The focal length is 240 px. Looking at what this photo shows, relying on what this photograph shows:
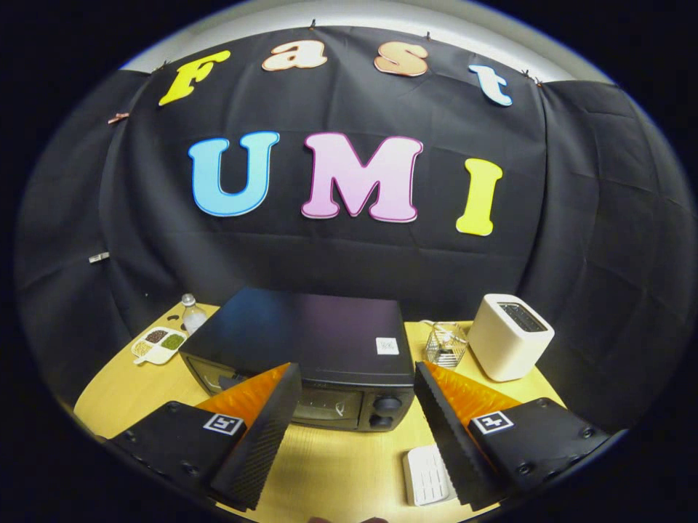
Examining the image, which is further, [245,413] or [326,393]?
[326,393]

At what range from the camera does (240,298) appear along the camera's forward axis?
403mm

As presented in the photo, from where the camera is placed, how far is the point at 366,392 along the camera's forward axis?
229 mm

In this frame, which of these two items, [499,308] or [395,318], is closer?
[395,318]

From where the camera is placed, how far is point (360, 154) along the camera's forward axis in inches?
26.72

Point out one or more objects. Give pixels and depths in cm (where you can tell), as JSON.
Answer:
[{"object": "white toaster", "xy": [509, 335], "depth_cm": 35.6}, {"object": "divided dish", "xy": [158, 344]}, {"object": "black toaster oven", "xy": [314, 341], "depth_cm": 29.6}, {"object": "wire basket", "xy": [446, 343]}, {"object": "wooden bench", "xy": [329, 465]}]

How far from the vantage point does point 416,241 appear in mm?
776

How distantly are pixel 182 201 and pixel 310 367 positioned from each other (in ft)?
2.66

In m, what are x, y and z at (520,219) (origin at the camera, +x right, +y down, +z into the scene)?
(0.687, -0.206, 0.762)

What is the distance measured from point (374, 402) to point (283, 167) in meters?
0.74

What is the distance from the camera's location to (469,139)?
26.05 inches

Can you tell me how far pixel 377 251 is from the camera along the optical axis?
0.78 m

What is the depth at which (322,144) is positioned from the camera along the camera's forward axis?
0.66 meters

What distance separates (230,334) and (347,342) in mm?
170

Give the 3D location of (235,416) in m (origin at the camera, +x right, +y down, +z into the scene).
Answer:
(-0.050, 0.076, 0.073)

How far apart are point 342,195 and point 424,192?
26.8 centimetres

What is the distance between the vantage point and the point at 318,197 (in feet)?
2.37

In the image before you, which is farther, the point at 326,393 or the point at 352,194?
the point at 352,194
